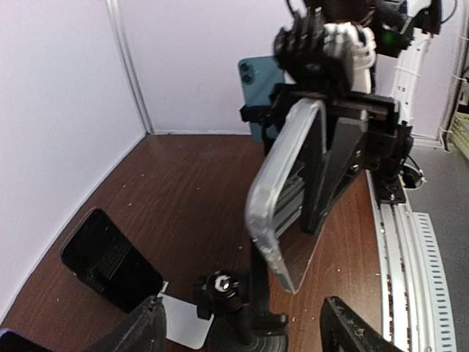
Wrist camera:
**how far left-right is the dark phone at pixel [98, 252] relative to the hand**
Left by 15.1 centimeters

**Quick check: fingertips to the dark phone at pixel [98, 252], along the approach axis, how far?**
10.9 centimeters

